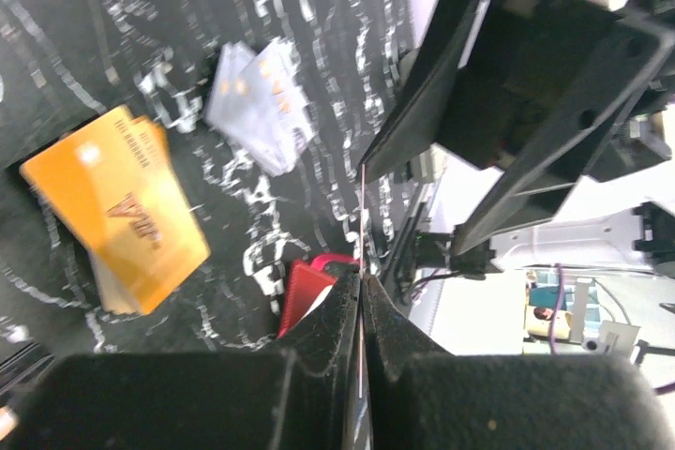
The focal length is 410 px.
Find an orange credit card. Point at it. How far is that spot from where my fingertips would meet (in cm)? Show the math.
Where the fingertips would meet: at (358, 277), depth: about 14.9 cm
Orange credit card: at (102, 177), depth: about 18.2 cm
Forward = object depth - fingertip depth = 18.2 - 14.9 = 3.3 cm
Right of the fingertips: about -11.6 cm
Down from the fingertips: about -4.1 cm
Total distance = sqrt(forward^2 + right^2 + down^2) = sqrt(3.3^2 + (-11.6)^2 + (-4.1)^2) = 12.7 cm
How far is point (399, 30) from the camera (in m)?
0.604
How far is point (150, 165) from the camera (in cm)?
20.5
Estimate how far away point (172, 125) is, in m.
0.228
